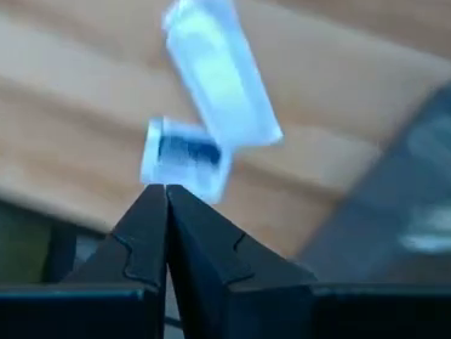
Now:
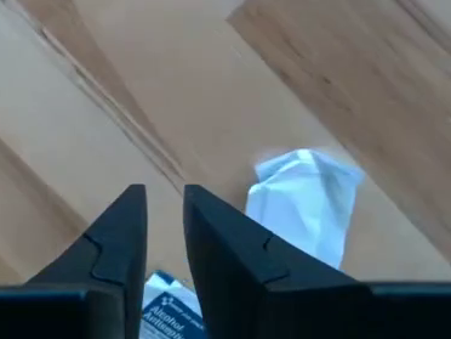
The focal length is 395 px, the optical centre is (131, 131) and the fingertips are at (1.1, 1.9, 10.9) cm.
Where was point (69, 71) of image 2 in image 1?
[31, 26]
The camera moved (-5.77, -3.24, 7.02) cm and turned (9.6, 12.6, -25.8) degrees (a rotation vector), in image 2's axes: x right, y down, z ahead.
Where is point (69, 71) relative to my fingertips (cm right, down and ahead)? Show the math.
In image 1: (31, 26)
Lens distortion: small
With the camera's turn undone = (31, 26) rotated by (-9.6, -12.6, 25.8) degrees = (-15, 35)
Parallax in x = -15 - 69 = -84 px
Pixels from centre = -15 - 131 = -146 px
Depth = (focal length × move right - pixels from centre × move ahead) / parallax = (395 × (-5.77) - (-146) × 7.02) / (-84) = (-2279.15 - (-1024.92)) / (-84) = -1254.23 / (-84) = 14.9 cm
Right of the camera = (x - centre x) × depth / focal length = (69 - 131) × 14.9 / 395 = -2.3 cm
Down from the camera = (y - centre y) × depth / focal length = (71 - 131) × 14.9 / 395 = -2.3 cm
Offset = (right, down, depth) - fingertips = (-2.3, -2.3, 14.9) - (1.1, 1.9, 10.9) = (-3.4, -4.2, 4.0) cm
Between the fingers? no
